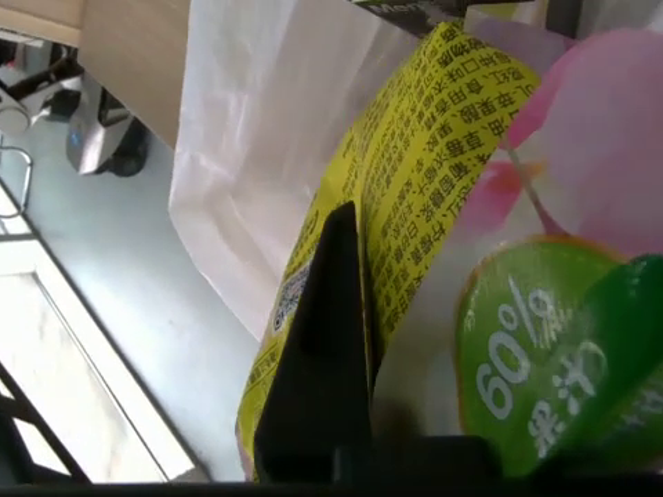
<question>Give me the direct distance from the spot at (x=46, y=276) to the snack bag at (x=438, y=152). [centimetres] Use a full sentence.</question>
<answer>The real-world distance between the spot at (x=46, y=276) and the snack bag at (x=438, y=152) is approximately 259.6 cm.</answer>
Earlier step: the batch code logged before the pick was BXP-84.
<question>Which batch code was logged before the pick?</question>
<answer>The batch code logged before the pick was BXP-84.</answer>
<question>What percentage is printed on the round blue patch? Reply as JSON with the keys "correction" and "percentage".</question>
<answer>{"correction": "The round patch is green, not blue.", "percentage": "60%"}</answer>
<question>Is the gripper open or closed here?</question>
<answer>Open, fingers apart</answer>
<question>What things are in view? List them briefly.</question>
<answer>Colourful printed packet, whitish sheet or bag, dark-labelled item, black and green gripper parts, metallic objects, white frame, grey floor</answer>
